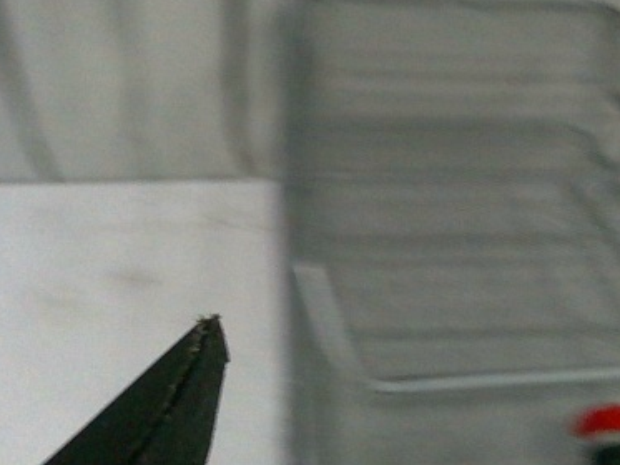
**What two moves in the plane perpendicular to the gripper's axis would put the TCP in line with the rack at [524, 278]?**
Right: 12.0 cm, then down: 24.6 cm

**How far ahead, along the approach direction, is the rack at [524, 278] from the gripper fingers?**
~32.7 cm

